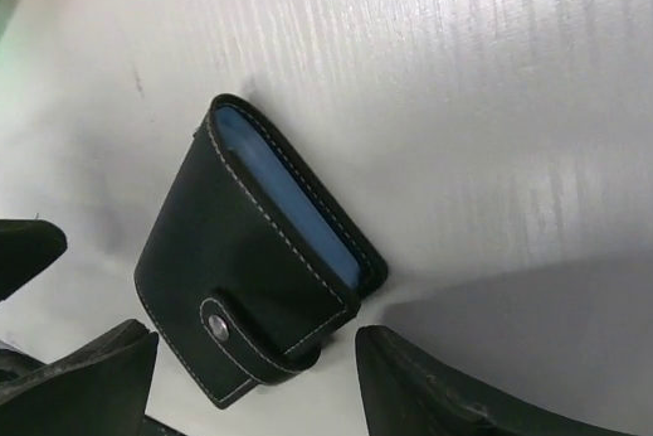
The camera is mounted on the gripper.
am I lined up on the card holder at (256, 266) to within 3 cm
yes
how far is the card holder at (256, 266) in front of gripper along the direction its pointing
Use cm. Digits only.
1.6
